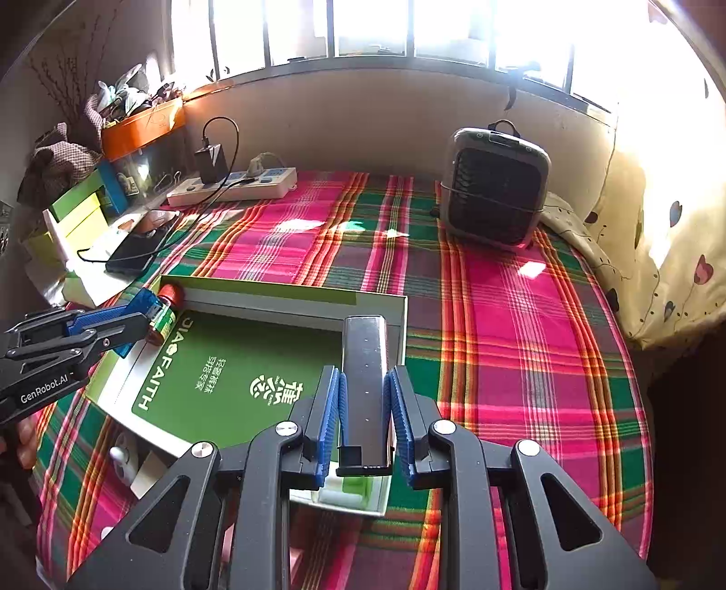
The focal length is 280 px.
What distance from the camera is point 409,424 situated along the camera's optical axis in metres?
0.08

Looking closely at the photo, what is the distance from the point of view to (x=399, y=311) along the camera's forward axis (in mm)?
210

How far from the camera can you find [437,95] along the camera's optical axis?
35.2 cm

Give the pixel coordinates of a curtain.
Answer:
[658,236]

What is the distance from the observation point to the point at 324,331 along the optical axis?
0.22 metres

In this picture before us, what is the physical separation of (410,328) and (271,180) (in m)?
0.32

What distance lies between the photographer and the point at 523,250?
0.30m

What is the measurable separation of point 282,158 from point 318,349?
18.15 inches

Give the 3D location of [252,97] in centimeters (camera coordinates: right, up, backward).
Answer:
(-21.9, 41.9, -41.9)

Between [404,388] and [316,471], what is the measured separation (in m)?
0.04

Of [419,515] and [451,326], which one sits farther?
[451,326]

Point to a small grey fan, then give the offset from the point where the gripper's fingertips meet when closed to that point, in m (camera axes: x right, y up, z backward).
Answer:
(494,186), offset (0.138, 0.159, -0.119)

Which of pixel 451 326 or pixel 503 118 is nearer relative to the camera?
pixel 451 326

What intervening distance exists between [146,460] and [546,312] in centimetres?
36.3

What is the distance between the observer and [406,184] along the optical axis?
1.374ft

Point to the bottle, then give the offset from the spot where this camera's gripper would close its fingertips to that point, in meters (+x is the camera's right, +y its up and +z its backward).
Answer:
(170,300), offset (-0.179, 0.041, -0.087)

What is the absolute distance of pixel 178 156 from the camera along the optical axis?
506 millimetres

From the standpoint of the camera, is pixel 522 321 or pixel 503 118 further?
pixel 503 118

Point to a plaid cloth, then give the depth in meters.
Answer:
[521,317], 0.231 meters

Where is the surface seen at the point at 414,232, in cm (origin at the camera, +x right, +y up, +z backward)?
(6.3, 8.6, -32.4)

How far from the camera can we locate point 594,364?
0.19 m

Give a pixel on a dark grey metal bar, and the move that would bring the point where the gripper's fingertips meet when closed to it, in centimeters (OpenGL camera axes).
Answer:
[365,353], offset (0.1, 1.4, 0.1)
